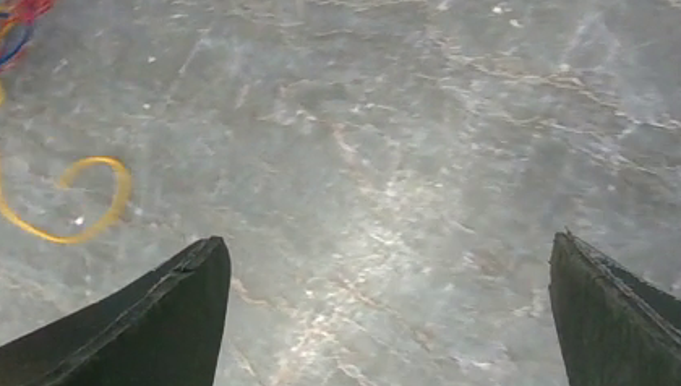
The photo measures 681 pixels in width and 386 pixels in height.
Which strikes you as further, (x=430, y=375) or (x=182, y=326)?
(x=430, y=375)

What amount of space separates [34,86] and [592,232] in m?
0.33

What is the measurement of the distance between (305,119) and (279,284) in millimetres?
80

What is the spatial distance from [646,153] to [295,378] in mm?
182

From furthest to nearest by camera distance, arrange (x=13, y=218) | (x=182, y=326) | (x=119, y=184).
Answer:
(x=13, y=218) → (x=119, y=184) → (x=182, y=326)

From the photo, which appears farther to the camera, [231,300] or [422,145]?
[231,300]

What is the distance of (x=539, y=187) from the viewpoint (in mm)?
287

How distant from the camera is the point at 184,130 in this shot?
37.3cm

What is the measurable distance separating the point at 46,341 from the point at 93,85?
33.7 cm

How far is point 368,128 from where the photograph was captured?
0.33 m

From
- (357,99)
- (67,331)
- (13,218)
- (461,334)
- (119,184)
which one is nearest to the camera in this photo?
(67,331)

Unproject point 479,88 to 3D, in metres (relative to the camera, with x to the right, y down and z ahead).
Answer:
(0.061, -0.046, 0.304)

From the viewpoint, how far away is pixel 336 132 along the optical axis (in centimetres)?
33.3

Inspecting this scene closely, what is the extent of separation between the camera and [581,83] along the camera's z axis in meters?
0.28

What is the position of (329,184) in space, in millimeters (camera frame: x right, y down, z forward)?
(-4, -4, 331)

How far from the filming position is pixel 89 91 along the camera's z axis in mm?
406

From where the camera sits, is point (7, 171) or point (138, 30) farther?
point (7, 171)

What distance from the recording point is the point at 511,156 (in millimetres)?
294

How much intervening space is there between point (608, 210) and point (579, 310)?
16.1cm

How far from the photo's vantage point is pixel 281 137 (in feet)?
1.14

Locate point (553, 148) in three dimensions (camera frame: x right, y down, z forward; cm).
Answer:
(8.9, -1.9, 28.6)

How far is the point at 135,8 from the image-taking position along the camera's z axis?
399 millimetres

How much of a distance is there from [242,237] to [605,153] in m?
0.17
